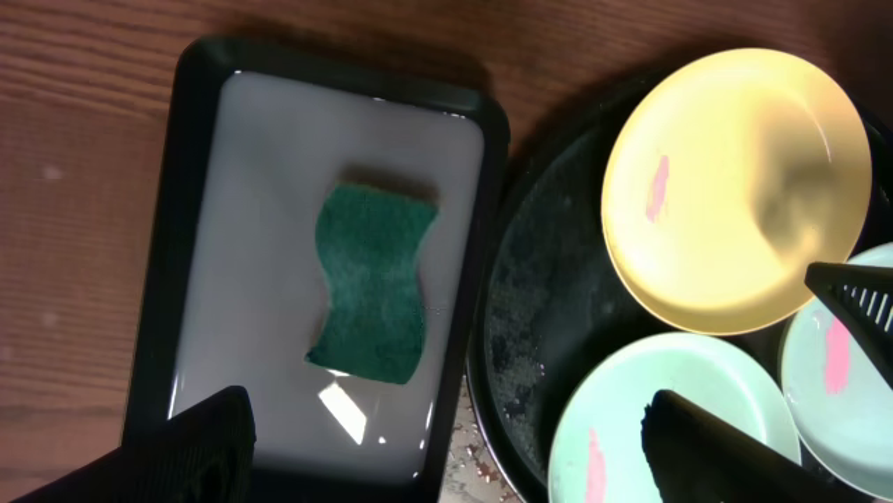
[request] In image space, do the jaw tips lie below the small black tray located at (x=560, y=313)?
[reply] Yes
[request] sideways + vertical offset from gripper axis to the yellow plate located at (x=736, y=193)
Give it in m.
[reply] 0.200 to the right, 0.030 down
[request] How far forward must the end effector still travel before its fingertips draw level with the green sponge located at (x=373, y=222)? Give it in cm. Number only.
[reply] 17.7
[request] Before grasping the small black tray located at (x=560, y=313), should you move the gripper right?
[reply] Yes
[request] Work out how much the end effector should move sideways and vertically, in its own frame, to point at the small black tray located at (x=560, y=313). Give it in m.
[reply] 0.077 to the right, 0.105 down
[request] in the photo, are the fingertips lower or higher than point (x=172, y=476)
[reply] Higher
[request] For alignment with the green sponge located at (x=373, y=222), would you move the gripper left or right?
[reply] left
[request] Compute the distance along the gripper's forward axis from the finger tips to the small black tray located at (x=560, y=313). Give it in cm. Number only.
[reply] 19.4
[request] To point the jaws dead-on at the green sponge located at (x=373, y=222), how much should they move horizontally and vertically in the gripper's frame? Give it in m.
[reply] 0.045 to the left, 0.030 down
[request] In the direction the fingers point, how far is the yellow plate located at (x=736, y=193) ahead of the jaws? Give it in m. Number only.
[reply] 0.231
